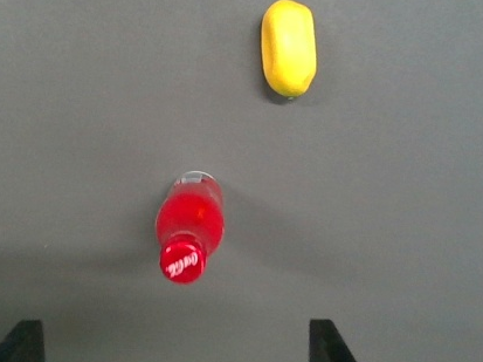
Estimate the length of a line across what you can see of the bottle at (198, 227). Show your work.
Real span ~ 5.0 cm
Opposite edges: (156, 227), (223, 227)
Apparent span = 223 - 156 = 67 px
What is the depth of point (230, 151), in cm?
44.2
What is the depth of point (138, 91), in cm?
43.4
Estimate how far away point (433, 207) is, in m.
0.449
